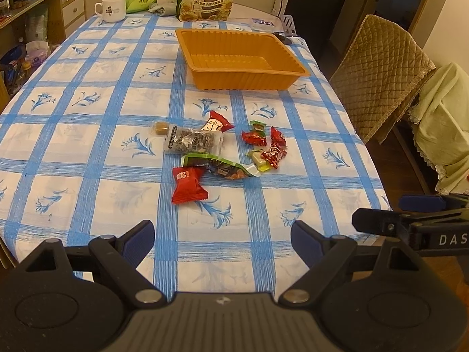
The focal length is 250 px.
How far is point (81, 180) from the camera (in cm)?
32.7
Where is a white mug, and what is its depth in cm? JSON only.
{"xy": [113, 8], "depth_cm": 65.2}
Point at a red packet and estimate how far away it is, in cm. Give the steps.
Location: (188, 184)
Endpoints: (186, 166), (190, 202)
Size in the image = √((190 - 186)² + (202 - 166)²) = 36 px
Physical size ≈ 5.1 cm
Distance from the camera = focal length × physical size / size in the image = 250 × 5.1 / 36 = 35.4 cm
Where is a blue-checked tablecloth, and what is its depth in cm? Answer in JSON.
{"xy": [101, 138], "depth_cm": 38.2}
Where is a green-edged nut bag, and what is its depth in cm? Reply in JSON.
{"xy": [221, 167], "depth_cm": 35.7}
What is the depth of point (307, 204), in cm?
37.3
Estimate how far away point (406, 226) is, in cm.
12.9
